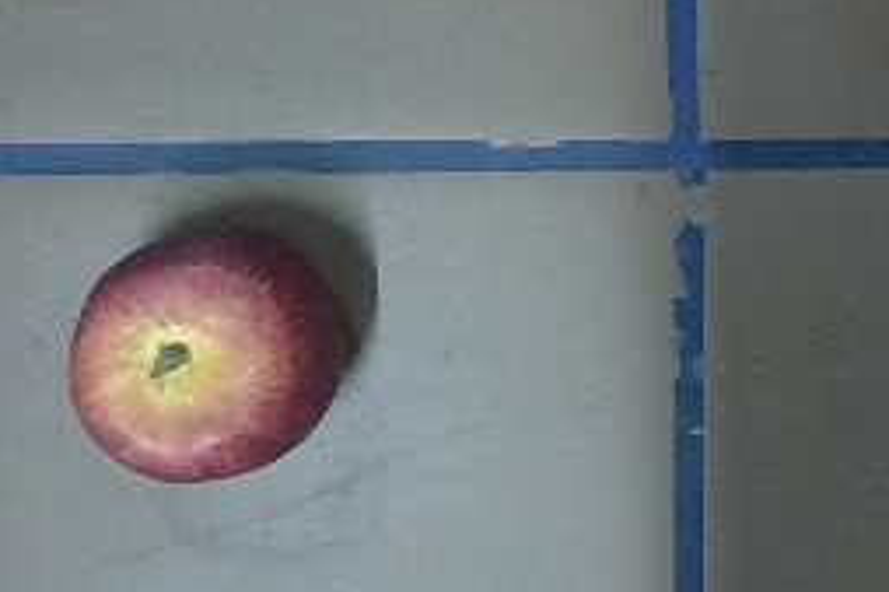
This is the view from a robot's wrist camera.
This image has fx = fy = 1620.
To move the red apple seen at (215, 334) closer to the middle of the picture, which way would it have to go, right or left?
right

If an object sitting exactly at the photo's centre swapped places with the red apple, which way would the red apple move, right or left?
right

